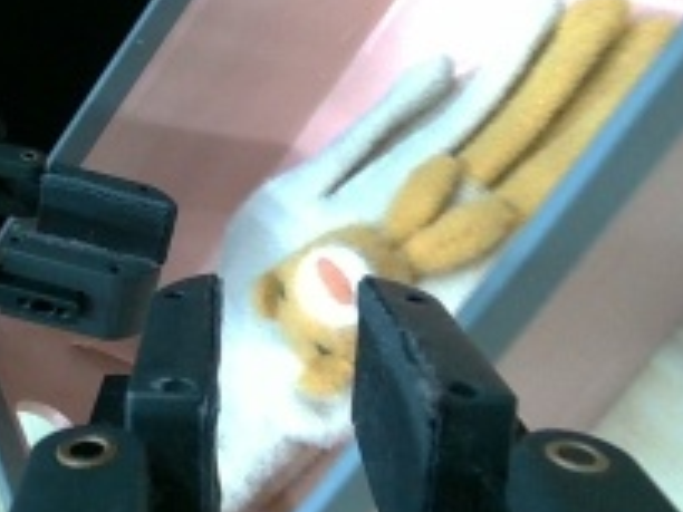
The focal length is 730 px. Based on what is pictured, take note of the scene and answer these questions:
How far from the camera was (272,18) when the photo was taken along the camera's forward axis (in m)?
0.290

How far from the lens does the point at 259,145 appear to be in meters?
0.314

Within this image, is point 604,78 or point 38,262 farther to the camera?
point 604,78

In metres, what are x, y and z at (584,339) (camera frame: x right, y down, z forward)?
(0.051, 0.018, 0.168)

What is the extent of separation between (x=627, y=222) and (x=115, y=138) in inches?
7.52

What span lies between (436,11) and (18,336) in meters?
0.210

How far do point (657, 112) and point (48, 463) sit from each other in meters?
0.117

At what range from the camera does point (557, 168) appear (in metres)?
0.208

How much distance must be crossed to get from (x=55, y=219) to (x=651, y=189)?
0.505ft

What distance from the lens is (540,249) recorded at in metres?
0.135

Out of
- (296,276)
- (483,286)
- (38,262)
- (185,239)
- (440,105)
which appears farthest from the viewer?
(185,239)

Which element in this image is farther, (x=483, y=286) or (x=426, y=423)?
(x=483, y=286)

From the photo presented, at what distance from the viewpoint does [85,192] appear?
203 mm

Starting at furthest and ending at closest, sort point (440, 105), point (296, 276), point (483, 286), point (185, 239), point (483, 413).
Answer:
point (185, 239), point (440, 105), point (296, 276), point (483, 286), point (483, 413)

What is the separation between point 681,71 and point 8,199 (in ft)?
0.568

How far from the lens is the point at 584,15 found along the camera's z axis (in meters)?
0.225

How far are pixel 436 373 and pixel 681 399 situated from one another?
142mm

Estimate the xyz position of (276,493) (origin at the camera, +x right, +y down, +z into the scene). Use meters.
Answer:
(-0.021, 0.076, 0.231)

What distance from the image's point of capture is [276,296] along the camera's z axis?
0.207 m

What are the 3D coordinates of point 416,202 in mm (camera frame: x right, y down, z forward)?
(20, -15, 213)

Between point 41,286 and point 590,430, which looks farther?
point 590,430

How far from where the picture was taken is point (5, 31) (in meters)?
0.587

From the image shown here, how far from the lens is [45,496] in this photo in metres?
0.059
